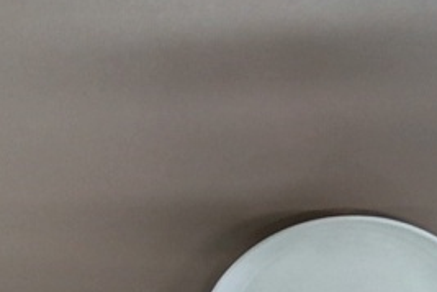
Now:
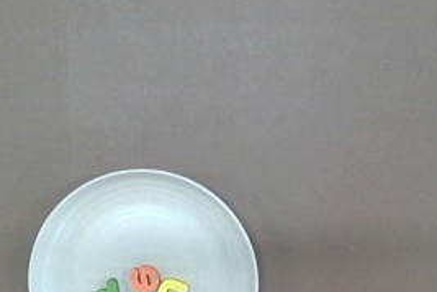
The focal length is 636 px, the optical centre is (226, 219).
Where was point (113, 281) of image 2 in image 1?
out of view
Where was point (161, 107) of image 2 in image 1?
[375, 120]
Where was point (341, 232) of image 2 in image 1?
out of view
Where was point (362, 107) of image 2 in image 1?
out of view
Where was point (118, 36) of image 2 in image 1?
[316, 18]
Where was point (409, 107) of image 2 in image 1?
out of view
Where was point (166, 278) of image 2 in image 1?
out of view
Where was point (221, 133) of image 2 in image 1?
out of view
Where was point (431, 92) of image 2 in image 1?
out of view
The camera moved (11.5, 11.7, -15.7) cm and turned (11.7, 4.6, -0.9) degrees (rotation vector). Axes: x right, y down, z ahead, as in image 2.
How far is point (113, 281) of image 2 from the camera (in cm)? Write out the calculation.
Match in image 1: out of view, so can't triangulate
Depth by eye: about 56.2 cm
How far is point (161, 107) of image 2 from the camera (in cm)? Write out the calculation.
Match in image 1: (375, 120)
Lens distortion: small
Corrected for the turn = (375, 120) rotated by (-11.7, -4.6, 0.9) degrees = (321, 253)
Parallax in x = 321 - 161 = 160 px
Pixels from centre = 321 - 226 = 95 px
Depth = (focal length * move right - pixels from centre * move ahead) / parallax = (636 * 11.5 - 95 * (-15.7)) / 160 = (7314 - (-1491.5)) / 160 = 8805.5 / 160 = 55.0 cm
